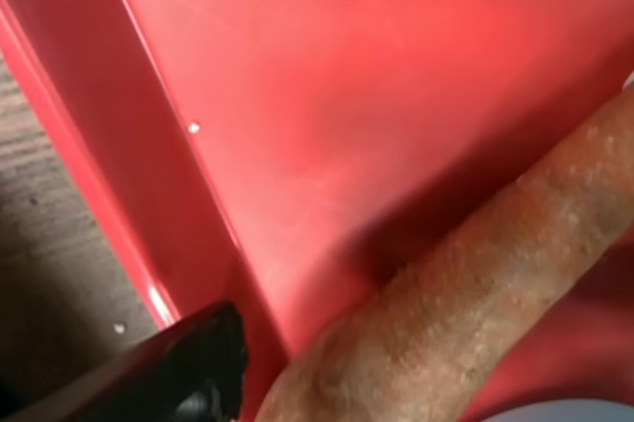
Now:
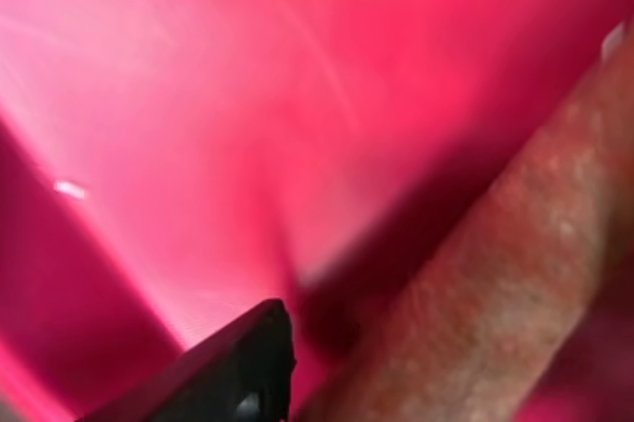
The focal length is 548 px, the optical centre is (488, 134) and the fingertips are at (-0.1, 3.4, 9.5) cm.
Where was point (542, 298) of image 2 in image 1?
[546, 268]
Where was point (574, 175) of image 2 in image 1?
[585, 181]
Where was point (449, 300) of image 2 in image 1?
[476, 257]
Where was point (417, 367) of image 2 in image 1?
[443, 303]
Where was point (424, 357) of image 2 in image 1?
[449, 296]
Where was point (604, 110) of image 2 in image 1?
[616, 136]
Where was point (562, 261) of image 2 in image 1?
[565, 243]
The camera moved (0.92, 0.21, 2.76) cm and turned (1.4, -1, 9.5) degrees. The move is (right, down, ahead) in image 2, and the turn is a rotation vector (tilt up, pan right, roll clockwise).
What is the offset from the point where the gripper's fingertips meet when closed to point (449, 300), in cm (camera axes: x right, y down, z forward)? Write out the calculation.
Same point in image 1: (476, 257)
Lens distortion: small
With the camera's turn undone = (476, 257) rotated by (-1.4, 1, -9.5) degrees = (507, 271)
Disparity in x = 507 - 449 = 58 px
Pixels from centre = 507 - 488 = 19 px
Depth = (focal length * move right - pixels from centre * move ahead) / disparity = (548 * 0.92 - 19 * 2.76) / 58 = (504.16 - 52.44) / 58 = 451.72 / 58 = 7.8 cm
Right of the camera = (x - centre x) * depth / focal length = (449 - 488) * 7.8 / 548 = -0.6 cm
Down from the camera = (y - centre y) * depth / focal length = (300 - 134) * 7.8 / 548 = 2.4 cm
Offset = (right, down, depth) - fingertips = (-0.6, 2.4, 7.8) - (-0.1, 3.4, 9.5) = (-0.5, -1.0, -1.7) cm
Between the fingers? maybe
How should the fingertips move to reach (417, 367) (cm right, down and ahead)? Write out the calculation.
Same point in image 1: (443, 303)
Lens distortion: small
With the camera's turn undone = (443, 303) rotated by (-1.4, 1, -9.5) degrees = (482, 322)
Disparity in x = 482 - 417 = 65 px
Pixels from centre = 482 - 488 = -6 px
Depth = (focal length * move right - pixels from centre * move ahead) / disparity = (548 * 0.92 - (-6) * 2.76) / 65 = (504.16 - (-16.56)) / 65 = 520.72 / 65 = 8.0 cm
Right of the camera = (x - centre x) * depth / focal length = (417 - 488) * 8.0 / 548 = -1.0 cm
Down from the camera = (y - centre y) * depth / focal length = (367 - 134) * 8.0 / 548 = 3.4 cm
Offset = (right, down, depth) - fingertips = (-1.0, 3.4, 8.0) - (-0.1, 3.4, 9.5) = (-0.9, 0.0, -1.5) cm
Between the fingers? yes
